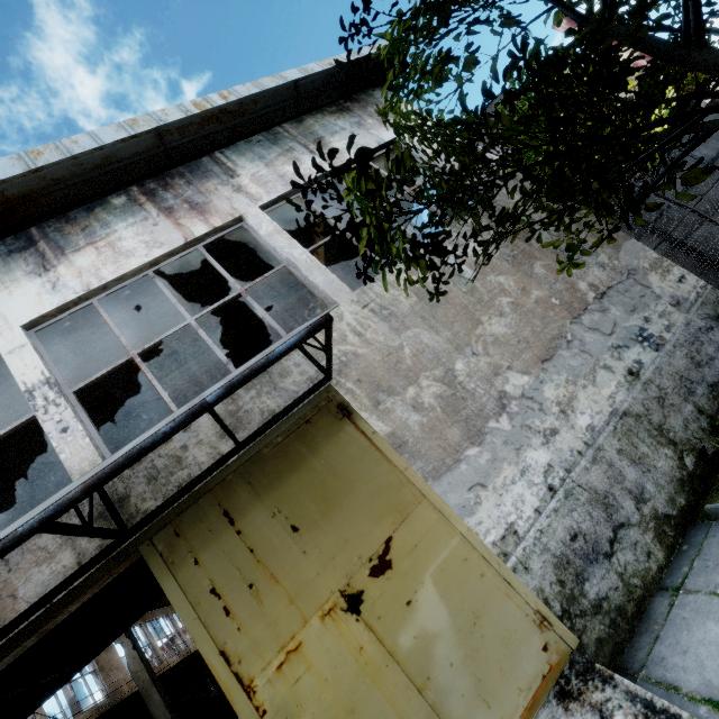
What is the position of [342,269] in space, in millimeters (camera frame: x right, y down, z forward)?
(-501, -2604, 10352)

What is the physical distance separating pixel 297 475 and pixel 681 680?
401 centimetres

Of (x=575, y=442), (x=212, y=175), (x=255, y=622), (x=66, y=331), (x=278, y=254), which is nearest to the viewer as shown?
(x=255, y=622)

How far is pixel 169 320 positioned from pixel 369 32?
8.04 meters

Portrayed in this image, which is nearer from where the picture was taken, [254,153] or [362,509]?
[362,509]

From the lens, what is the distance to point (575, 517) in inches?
173

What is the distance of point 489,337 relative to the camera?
18.4 feet

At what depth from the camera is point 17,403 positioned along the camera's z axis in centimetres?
830

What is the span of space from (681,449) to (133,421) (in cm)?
1360

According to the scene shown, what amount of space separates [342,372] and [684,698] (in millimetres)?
4496

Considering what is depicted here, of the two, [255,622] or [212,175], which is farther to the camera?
[212,175]

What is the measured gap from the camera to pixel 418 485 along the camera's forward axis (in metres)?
4.43

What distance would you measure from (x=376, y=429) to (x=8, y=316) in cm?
557

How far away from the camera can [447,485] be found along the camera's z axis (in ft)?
14.7

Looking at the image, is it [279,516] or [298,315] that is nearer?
[279,516]

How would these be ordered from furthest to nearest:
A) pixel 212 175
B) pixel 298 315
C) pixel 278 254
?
pixel 298 315, pixel 212 175, pixel 278 254

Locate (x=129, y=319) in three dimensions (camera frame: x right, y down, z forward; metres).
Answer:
(-5.70, -0.99, 8.91)

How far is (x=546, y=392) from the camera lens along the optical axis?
5203mm

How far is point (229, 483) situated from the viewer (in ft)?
14.1

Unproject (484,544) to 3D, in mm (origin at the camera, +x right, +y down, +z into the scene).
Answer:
(1450, 2139, 4160)

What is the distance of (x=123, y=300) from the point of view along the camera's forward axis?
8422 millimetres

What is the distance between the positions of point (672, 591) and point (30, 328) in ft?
29.1

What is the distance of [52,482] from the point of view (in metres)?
10.9
